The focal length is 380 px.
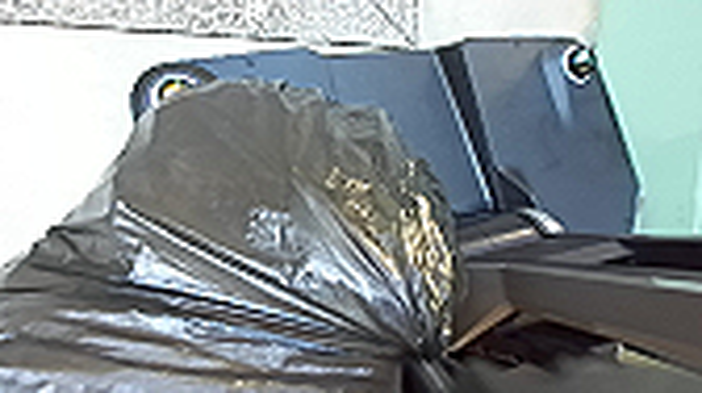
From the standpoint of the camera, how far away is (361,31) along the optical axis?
0.794 meters

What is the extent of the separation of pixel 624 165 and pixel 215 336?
0.629 m

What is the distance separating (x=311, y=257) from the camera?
138mm

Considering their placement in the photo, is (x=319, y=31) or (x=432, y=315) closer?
(x=432, y=315)

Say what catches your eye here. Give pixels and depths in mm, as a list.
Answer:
- jointed bar (607, 303): 187 mm
- trash bag (240, 240): 142 mm
- wide dark plate (365, 98): 515 mm

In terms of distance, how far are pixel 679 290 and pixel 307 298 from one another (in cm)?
15.1

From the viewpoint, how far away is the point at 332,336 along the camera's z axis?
130 millimetres

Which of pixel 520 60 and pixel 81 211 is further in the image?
pixel 520 60

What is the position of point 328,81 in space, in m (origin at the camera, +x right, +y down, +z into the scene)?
(-0.031, -0.156, 0.512)

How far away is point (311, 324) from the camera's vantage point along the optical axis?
5.14 inches

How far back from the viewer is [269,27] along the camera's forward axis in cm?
72.8

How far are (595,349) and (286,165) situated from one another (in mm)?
237

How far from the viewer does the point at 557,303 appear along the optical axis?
0.189m

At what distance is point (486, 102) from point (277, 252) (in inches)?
18.09

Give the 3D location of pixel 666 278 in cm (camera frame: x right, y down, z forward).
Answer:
(14.0, 3.6, 16.8)

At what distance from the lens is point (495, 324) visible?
271mm

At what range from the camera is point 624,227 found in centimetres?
53.7

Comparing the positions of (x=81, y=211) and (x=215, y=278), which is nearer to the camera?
(x=215, y=278)
